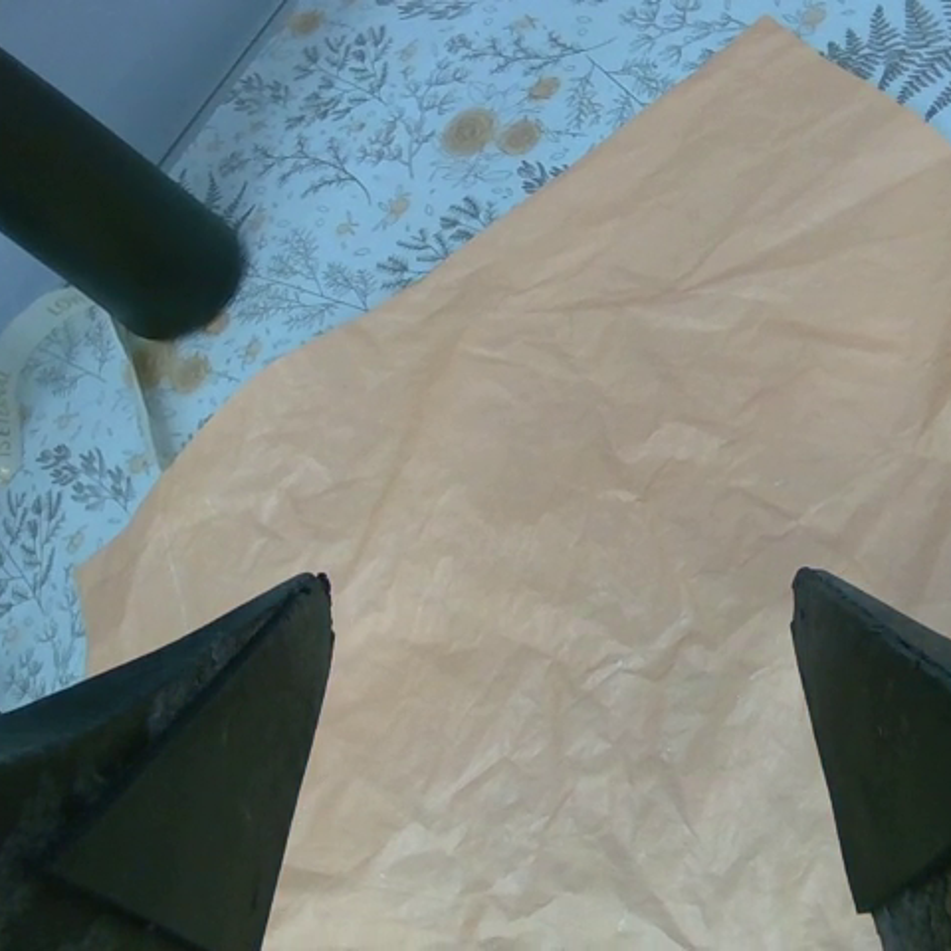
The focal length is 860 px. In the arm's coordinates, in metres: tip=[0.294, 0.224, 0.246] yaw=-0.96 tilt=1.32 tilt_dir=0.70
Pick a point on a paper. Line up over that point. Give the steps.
Paper: at (793, 351)
Going straight down, the gripper lands at: (768, 751)
Offset right in the picture ≈ 0.031 m
Offset up in the picture ≈ 0.184 m
Picture right, in the arm's axes = (cos(yaw), sin(yaw)) = (cos(-0.96), sin(-0.96)) = (0.574, -0.819)
Picture up, in the arm's axes = (-sin(yaw), cos(yaw)) = (0.819, 0.574)
Move = offset right × picture right + offset up × picture up = 0.031 × (0.574, -0.819) + 0.184 × (0.819, 0.574) = (0.168, 0.080) m
Goal = tip + move = (0.294, 0.224) + (0.168, 0.080) = (0.462, 0.304) m
Length of the move = √(0.168² + 0.080²) = 0.186 m
Lined up before moving (within 0.02 m)? 0.186 ≥ 0.02, so no
